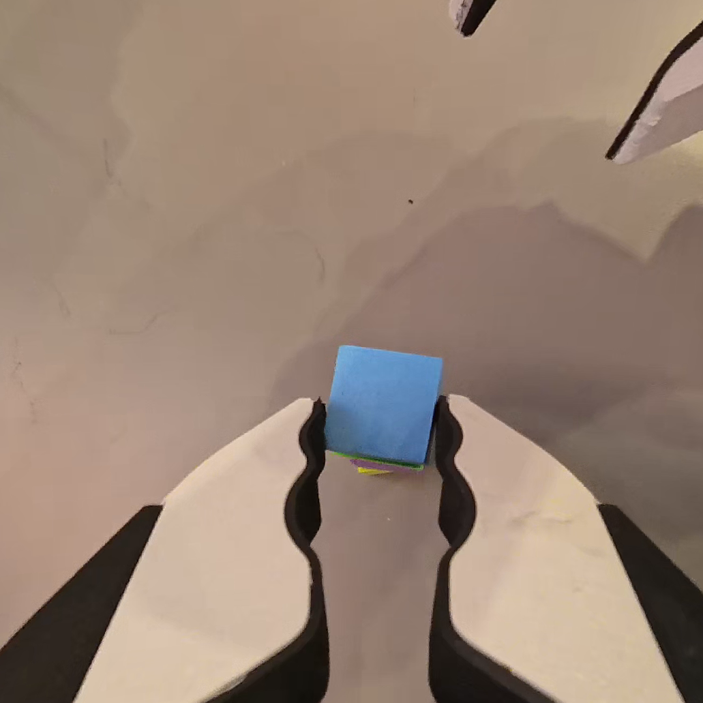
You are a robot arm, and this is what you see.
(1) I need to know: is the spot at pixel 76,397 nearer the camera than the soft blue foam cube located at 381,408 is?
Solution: Nope
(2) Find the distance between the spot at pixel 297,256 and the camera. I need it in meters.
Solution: 0.254m
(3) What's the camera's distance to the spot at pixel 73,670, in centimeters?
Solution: 6.2cm
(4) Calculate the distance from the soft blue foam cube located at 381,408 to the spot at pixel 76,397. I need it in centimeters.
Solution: 18.0cm
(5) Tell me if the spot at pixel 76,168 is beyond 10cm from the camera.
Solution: Yep
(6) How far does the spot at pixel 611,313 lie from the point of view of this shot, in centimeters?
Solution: 22.5cm
